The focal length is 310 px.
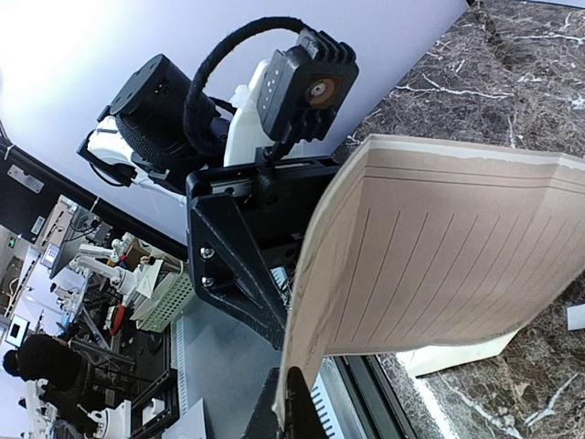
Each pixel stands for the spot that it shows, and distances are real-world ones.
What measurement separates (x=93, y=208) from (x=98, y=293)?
126.52 inches

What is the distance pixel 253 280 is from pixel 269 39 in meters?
0.580

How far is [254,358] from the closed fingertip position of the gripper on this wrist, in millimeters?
491

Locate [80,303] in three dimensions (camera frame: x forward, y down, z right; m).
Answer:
(2.904, 0.923, -2.258)

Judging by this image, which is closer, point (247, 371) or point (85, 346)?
point (247, 371)

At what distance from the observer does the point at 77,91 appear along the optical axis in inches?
20.17

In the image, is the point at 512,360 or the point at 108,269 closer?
the point at 512,360

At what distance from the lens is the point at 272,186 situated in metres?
0.167

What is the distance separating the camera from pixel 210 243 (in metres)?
0.148

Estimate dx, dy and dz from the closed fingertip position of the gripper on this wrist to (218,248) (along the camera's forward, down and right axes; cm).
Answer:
(5.0, -3.9, -3.1)

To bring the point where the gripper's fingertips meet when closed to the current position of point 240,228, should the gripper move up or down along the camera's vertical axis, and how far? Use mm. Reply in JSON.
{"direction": "up", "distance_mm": 48}

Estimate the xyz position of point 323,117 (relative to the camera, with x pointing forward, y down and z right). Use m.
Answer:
(0.153, -0.052, 0.020)

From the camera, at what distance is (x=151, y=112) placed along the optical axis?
0.607 ft

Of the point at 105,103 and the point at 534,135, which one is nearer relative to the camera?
the point at 534,135

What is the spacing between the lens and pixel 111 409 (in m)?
0.742

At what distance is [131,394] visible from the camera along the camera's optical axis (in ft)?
7.750

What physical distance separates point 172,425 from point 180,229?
19.26 inches

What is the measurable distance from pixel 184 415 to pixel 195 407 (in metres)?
0.050

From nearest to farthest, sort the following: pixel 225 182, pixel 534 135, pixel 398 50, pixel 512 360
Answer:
pixel 225 182
pixel 512 360
pixel 534 135
pixel 398 50

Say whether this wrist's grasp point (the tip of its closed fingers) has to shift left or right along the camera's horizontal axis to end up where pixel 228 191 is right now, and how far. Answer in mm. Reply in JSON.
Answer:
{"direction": "left", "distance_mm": 31}

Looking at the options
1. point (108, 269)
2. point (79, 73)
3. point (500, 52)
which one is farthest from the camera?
point (108, 269)

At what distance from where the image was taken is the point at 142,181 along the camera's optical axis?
1.566 ft

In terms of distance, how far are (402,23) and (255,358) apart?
0.786 metres

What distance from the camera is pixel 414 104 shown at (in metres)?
0.552

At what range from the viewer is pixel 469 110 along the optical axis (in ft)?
1.446

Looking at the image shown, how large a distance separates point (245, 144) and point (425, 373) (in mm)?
319

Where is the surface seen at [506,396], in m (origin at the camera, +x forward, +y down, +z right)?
(0.227, 0.179, 0.226)
